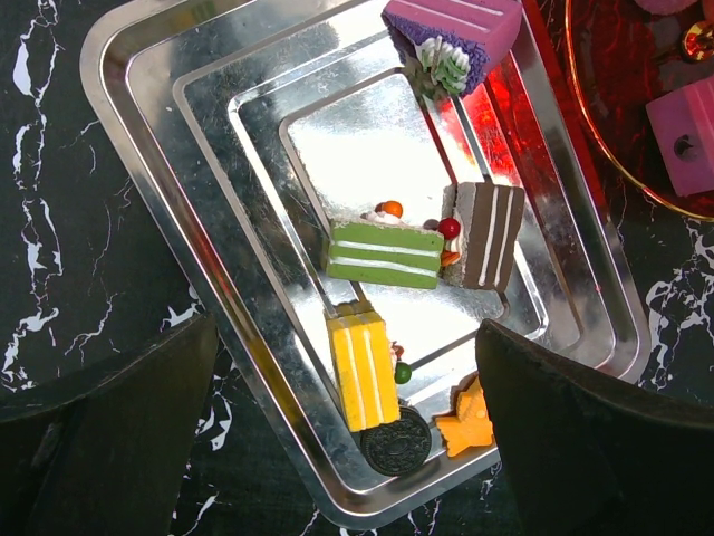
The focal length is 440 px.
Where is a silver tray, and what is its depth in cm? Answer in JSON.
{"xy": [261, 120], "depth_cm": 25.5}
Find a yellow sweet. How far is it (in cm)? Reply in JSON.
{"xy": [360, 345], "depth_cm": 25.3}
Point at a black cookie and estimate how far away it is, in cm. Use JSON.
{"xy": [395, 447], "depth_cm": 28.0}
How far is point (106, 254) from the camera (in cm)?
25.3
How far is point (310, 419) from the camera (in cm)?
28.5
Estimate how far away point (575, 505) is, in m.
0.082
